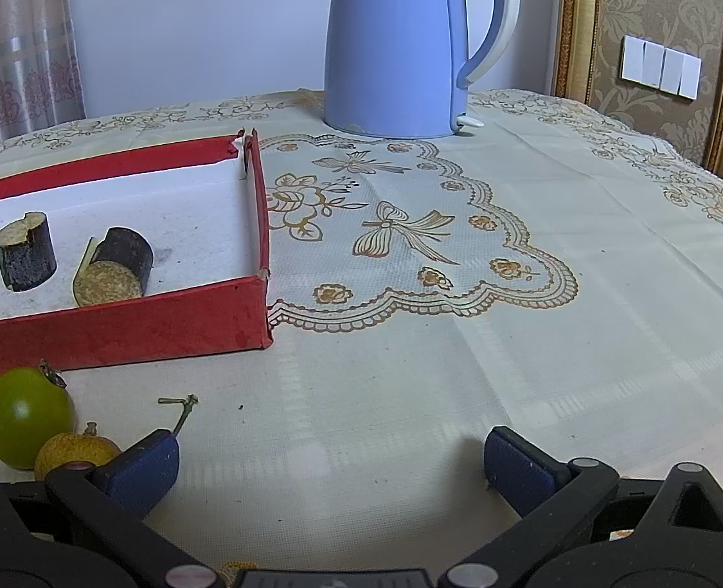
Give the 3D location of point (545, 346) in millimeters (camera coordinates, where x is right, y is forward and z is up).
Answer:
(82, 204, -23)

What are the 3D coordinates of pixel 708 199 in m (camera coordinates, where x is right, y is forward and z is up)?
(0.353, 0.388, 0.100)

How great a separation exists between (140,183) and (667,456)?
1.155 ft

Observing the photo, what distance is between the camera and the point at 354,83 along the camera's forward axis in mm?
444

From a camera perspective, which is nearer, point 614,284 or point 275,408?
point 275,408

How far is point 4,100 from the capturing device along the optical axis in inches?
36.32

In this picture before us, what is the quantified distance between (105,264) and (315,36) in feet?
3.274

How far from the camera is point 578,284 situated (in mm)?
248

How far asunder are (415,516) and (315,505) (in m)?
0.031

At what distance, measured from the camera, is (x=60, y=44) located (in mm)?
1029

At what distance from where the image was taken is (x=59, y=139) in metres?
0.485

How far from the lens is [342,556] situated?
4.83 inches

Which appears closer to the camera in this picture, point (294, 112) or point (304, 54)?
point (294, 112)

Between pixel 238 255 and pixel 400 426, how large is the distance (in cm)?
13.8

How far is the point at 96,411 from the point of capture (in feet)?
0.531

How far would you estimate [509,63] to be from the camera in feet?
2.997

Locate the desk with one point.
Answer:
(466, 343)
